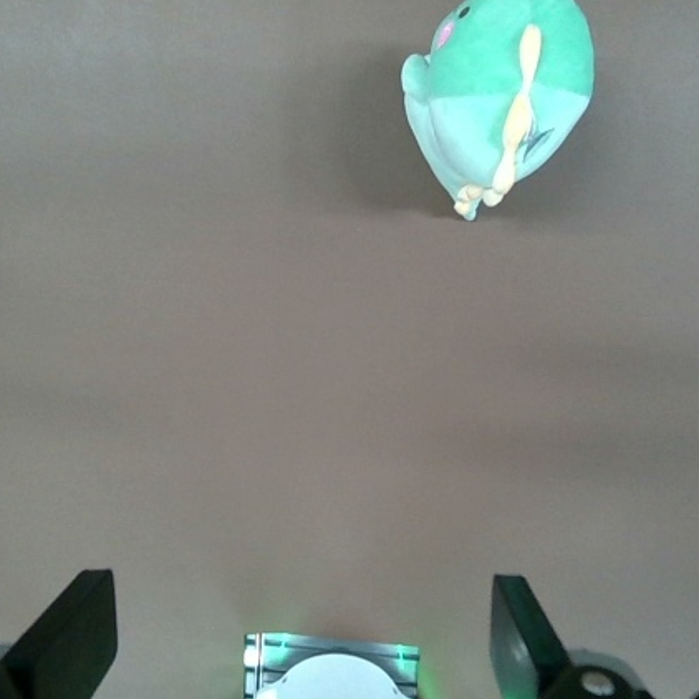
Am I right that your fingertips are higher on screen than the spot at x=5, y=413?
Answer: No.
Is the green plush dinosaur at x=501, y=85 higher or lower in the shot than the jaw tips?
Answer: Higher.
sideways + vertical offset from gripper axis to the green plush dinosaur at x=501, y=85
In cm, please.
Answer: 10.0 cm to the right and 19.3 cm up.
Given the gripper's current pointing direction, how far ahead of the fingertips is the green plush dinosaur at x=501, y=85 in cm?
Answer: Approximately 23.3 cm.
